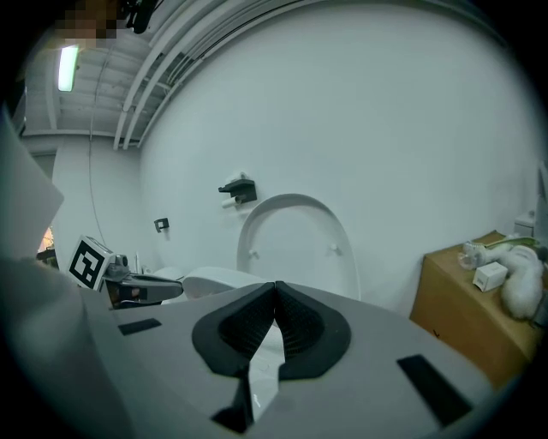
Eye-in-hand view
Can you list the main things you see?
Raised toilet seat, cardboard box, black-and-white marker cube, wall holder, ceiling pipes, ceiling light, gripper fingers
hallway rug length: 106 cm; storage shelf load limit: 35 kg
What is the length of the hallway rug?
106 cm
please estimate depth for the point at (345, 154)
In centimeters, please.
It's about 44.0 centimetres away.
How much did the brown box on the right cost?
I can't tell its price from the photo.
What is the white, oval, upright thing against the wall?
It is a raised toilet seat or lid.
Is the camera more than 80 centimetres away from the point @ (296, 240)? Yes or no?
No
